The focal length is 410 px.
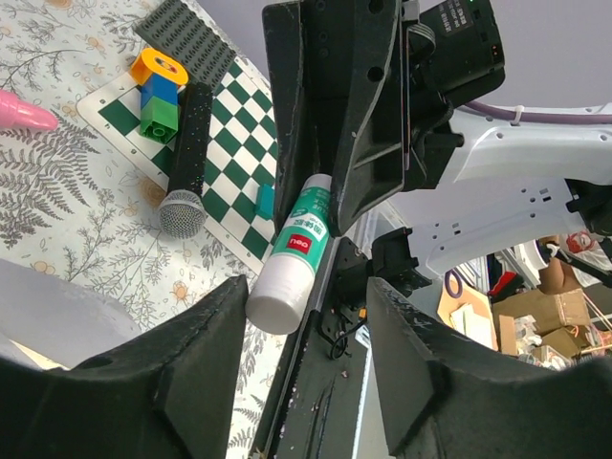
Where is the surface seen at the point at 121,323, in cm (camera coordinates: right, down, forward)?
(-17.1, 8.8, 38.2)

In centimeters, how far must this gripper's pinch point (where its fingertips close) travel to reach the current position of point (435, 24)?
21.5

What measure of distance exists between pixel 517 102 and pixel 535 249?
2.676ft

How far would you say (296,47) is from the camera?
0.209 m

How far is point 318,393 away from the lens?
1.726 feet

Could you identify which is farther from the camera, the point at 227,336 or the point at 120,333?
the point at 120,333

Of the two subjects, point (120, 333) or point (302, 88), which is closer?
point (302, 88)

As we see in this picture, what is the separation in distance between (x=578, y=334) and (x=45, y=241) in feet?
10.900

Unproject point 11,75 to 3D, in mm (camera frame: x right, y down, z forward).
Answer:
(-289, -152, 406)

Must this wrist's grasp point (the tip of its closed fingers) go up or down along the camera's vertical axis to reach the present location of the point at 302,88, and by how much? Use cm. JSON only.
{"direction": "up", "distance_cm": 9.1}

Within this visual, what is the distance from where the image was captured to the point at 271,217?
0.586 m

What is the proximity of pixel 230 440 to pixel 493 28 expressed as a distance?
0.922 feet

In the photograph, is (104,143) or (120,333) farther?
(104,143)

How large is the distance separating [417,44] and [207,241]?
330mm

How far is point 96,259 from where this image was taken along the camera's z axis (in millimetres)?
392

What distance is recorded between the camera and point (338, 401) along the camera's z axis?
54.1cm

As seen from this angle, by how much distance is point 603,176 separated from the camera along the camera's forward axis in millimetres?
377

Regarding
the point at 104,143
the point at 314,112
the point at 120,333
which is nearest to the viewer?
the point at 314,112

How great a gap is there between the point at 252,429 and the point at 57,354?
0.695 ft

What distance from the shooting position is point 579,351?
2805 millimetres

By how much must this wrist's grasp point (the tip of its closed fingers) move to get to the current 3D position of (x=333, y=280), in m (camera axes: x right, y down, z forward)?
(0.042, 0.058, 0.484)

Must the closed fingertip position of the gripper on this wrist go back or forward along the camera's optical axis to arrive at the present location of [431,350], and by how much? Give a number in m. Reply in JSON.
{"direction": "back", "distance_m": 0.069}

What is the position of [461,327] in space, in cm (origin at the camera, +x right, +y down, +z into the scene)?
(34.1, 21.5, 89.2)

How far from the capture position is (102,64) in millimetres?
493

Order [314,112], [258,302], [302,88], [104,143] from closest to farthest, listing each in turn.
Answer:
[258,302]
[302,88]
[314,112]
[104,143]

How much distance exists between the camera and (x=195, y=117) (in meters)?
0.519
